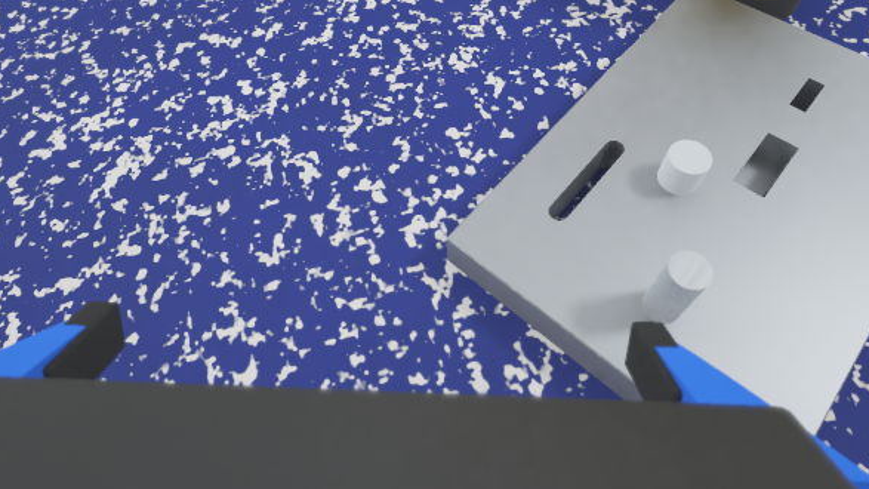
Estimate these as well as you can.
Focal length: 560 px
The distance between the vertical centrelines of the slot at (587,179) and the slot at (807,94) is 91 mm.
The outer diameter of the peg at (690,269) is 11 mm.
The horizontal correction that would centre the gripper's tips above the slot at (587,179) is 95 mm.
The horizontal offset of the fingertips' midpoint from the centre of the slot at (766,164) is 144 mm.
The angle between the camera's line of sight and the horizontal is 64 deg.
